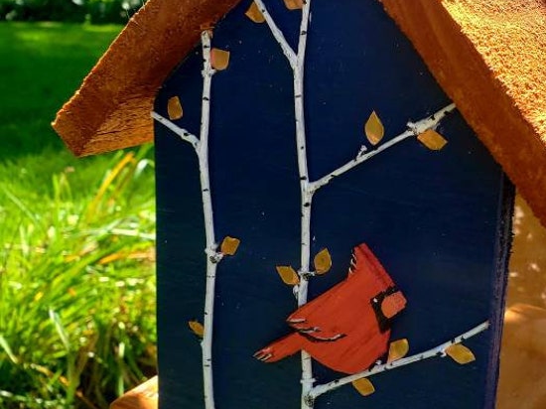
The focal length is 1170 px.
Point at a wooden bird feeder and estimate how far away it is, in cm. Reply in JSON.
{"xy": [389, 225], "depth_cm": 43.5}
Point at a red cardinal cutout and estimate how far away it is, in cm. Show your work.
Pixel: (344, 320)
Edges: (261, 360), (392, 281)
Span in the image = sqrt((392 - 261)^2 + (360 - 281)^2) = 153 px
Physical span: about 5.8 cm
Depth = focal length * physical span / span in the image = 1170 * 5.8 / 153 = 44.4 cm
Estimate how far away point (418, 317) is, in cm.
43.6
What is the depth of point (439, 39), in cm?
39.1
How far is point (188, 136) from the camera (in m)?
0.479
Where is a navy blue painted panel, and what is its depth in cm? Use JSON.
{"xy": [377, 204], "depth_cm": 43.6}
